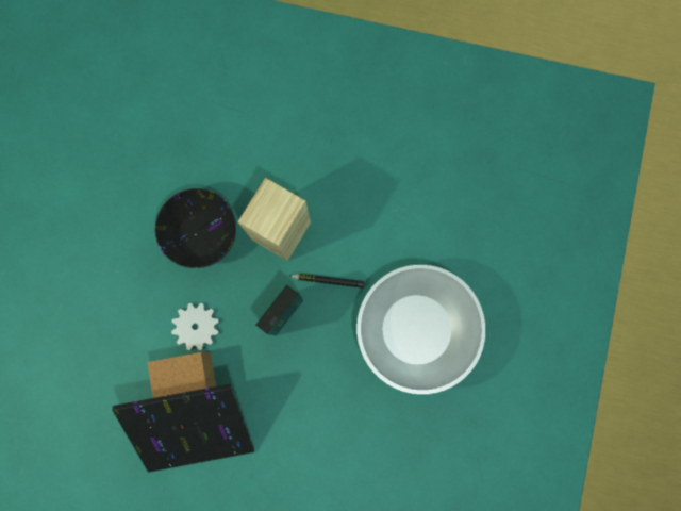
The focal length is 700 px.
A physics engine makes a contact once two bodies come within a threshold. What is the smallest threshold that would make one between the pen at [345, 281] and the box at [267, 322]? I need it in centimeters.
1.5 centimeters
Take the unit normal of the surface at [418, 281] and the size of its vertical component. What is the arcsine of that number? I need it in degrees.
45 deg
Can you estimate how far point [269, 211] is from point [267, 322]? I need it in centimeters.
11.2 centimeters
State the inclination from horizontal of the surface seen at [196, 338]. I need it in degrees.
0 deg
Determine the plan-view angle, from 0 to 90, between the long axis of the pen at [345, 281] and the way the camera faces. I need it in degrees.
83 deg
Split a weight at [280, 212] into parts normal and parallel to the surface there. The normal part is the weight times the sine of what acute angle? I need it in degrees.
90 deg
